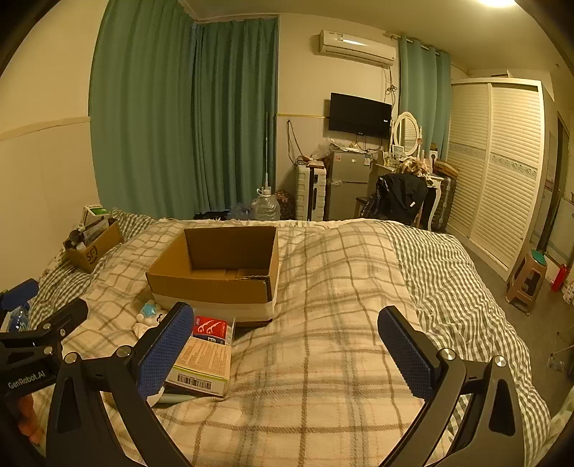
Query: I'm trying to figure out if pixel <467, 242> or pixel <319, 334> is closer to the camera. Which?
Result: pixel <319, 334>
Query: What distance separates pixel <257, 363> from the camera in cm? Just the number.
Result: 24.3
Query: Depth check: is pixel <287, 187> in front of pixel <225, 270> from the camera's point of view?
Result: No
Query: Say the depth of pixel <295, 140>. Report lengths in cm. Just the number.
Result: 224.4
